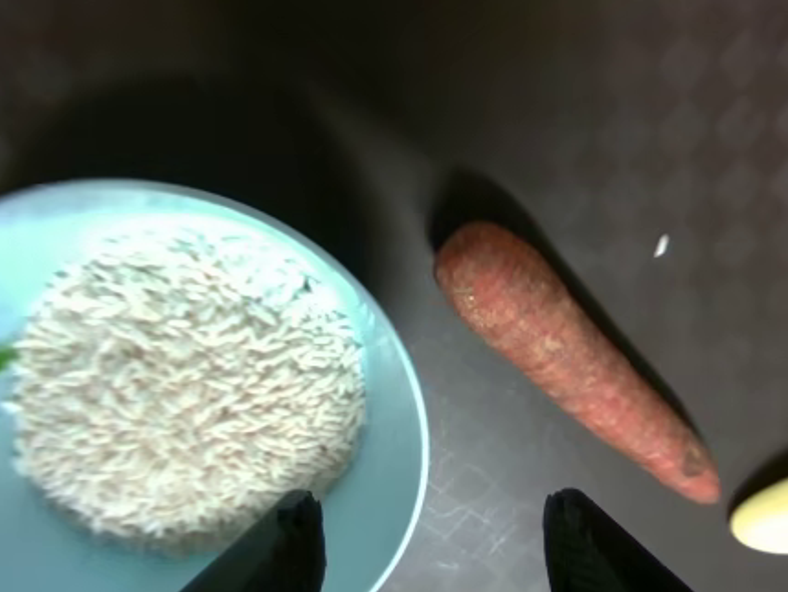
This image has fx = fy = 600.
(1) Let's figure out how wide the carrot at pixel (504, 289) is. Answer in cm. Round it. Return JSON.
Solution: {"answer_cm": 2}
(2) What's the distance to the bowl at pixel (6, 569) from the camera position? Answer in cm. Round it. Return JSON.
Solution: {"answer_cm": 14}
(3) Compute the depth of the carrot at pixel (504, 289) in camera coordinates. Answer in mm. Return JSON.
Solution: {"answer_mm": 148}
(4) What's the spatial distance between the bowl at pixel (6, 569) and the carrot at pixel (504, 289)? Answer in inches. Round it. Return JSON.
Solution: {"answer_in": 5}
